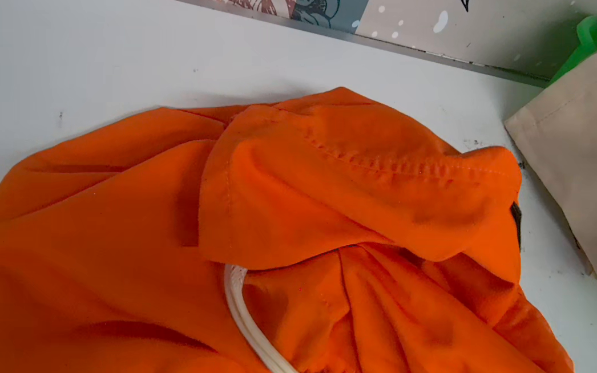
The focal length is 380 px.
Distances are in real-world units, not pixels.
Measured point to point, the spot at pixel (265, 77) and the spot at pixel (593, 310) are 0.406 m apart.
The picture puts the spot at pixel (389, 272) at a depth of 0.233 m.
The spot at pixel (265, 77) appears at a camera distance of 0.378 m.
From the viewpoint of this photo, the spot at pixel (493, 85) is 0.529 m away.
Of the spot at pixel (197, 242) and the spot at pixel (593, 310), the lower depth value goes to the spot at pixel (197, 242).
